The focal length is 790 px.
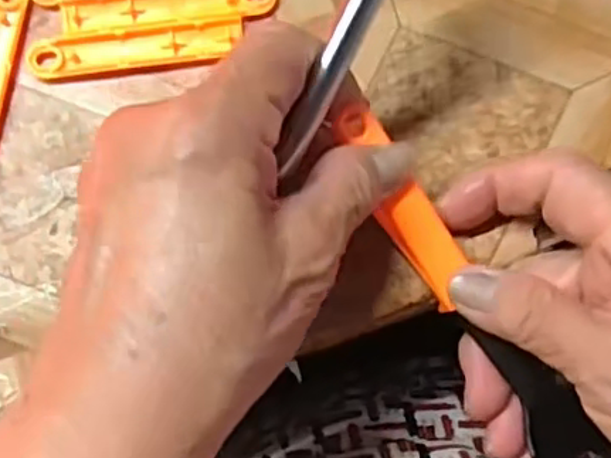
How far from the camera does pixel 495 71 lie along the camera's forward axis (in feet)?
0.933

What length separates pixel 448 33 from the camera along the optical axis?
286 mm

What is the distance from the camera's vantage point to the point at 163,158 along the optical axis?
0.632 feet

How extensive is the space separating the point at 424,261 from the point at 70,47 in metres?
0.145

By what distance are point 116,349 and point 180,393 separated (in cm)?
1.8

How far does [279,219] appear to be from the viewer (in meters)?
0.204

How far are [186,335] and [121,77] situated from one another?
0.131 metres

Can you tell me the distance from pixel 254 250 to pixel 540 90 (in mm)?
142

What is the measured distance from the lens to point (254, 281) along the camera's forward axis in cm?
19.2

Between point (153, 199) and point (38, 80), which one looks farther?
point (38, 80)

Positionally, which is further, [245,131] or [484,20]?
[484,20]

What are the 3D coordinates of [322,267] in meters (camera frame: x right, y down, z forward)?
(0.004, 0.010, 0.208)

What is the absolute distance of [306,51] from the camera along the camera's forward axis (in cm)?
22.5

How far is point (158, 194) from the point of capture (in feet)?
0.631

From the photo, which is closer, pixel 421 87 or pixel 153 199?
pixel 153 199

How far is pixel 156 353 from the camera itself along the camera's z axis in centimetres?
18.1

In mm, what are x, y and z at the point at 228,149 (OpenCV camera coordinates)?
(-19, -19, 193)

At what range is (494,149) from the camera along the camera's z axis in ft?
0.919

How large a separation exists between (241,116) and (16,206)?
11.7 centimetres

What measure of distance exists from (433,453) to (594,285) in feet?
0.328

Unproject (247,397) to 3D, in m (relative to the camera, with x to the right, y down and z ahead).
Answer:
(-0.015, 0.042, 0.195)
